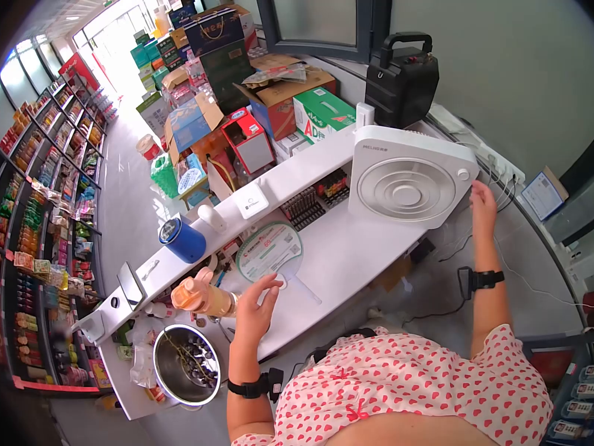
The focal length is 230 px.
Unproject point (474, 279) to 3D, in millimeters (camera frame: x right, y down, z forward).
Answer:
(361, 112, 349)

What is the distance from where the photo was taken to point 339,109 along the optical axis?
81.6 cm

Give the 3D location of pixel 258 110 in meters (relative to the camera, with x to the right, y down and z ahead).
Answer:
(-0.185, -0.522, 0.964)

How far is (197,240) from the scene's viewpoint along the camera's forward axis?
54.2 centimetres

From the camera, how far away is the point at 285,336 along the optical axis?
60.2 cm

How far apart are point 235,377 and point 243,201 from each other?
0.413 m

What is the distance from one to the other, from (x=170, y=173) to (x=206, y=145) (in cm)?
60.8

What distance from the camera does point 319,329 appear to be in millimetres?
1241

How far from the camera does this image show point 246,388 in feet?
1.066

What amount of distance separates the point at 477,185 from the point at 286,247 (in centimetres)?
57.2

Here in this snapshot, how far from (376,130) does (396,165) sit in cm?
10.9

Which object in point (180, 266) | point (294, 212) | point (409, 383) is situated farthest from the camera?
point (294, 212)

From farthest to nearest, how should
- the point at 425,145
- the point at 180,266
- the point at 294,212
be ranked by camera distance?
the point at 294,212 → the point at 180,266 → the point at 425,145

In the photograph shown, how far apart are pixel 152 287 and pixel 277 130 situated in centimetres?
81.1

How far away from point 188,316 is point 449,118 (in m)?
1.136

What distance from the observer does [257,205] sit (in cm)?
56.5

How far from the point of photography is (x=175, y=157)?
1.132m

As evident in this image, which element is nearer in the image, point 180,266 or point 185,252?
point 185,252

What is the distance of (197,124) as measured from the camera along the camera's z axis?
1134mm

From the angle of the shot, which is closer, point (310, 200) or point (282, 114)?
point (310, 200)

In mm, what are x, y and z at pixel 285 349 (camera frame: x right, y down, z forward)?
(-73, 696, 1119)

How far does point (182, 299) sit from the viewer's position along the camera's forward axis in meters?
0.433

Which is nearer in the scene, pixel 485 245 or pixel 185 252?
pixel 485 245
